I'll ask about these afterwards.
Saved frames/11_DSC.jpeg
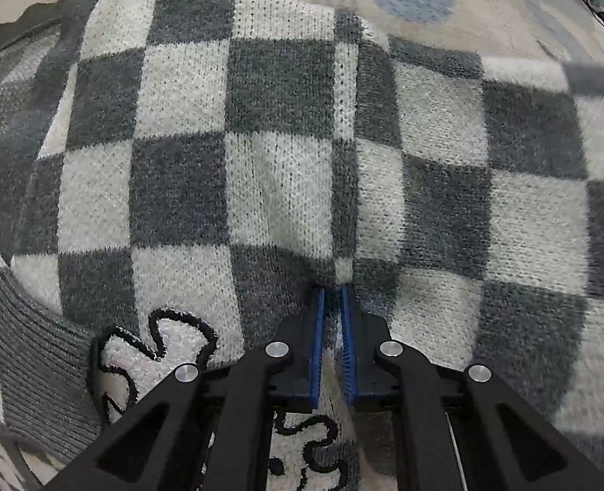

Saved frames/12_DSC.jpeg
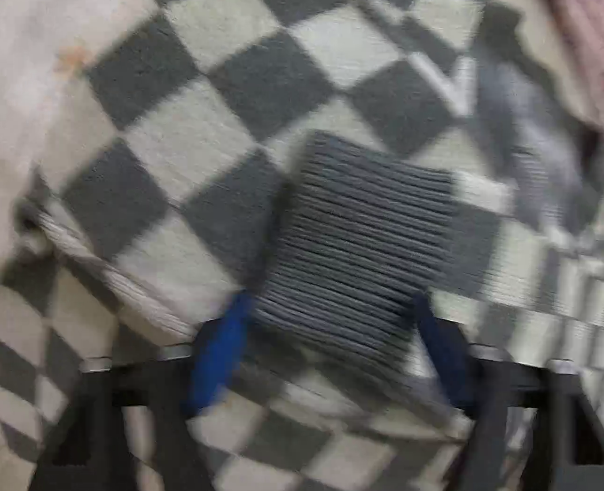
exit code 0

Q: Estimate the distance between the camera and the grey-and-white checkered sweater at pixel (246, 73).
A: 125 millimetres.
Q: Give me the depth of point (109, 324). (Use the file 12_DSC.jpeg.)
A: 130 millimetres.
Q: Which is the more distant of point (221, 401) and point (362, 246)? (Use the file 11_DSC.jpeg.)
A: Point (362, 246).
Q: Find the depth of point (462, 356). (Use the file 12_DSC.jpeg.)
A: 74 millimetres.
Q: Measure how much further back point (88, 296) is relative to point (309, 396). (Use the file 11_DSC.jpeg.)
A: 45 millimetres.
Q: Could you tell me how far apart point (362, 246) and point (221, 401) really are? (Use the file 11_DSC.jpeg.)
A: 87 millimetres.
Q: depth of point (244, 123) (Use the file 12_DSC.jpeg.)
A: 128 millimetres.
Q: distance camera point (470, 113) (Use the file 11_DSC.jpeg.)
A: 135 millimetres.
